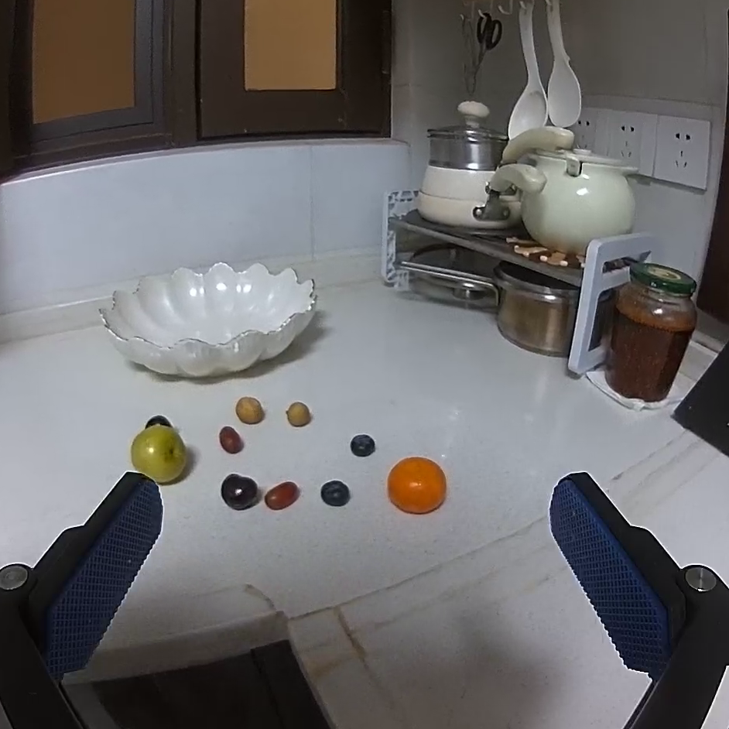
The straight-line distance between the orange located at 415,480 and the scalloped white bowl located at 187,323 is 45 cm.
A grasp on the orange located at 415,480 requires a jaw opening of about 4 cm.
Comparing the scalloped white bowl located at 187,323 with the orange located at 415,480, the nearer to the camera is the orange.
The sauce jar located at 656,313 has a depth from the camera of 44 cm.
